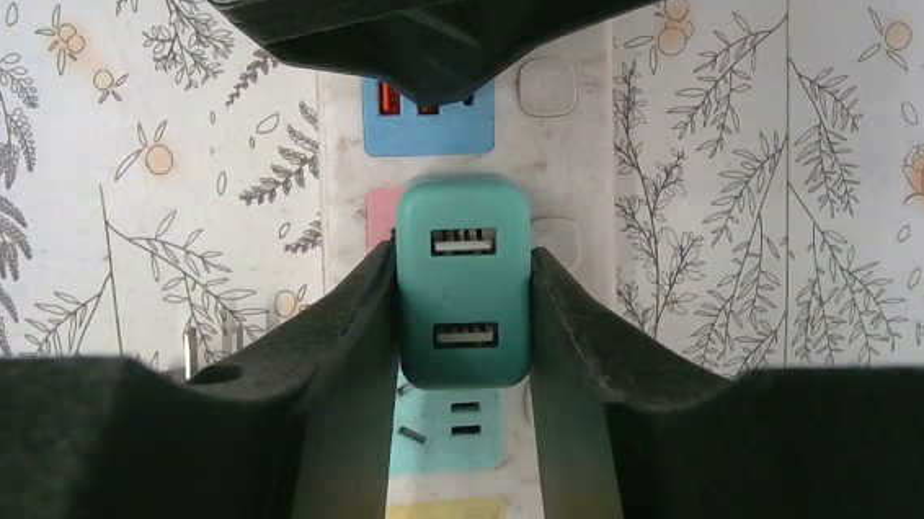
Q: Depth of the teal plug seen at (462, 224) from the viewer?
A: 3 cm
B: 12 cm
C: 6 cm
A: B
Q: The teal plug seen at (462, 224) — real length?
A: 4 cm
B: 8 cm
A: A
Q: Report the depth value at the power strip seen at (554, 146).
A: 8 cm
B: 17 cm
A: B
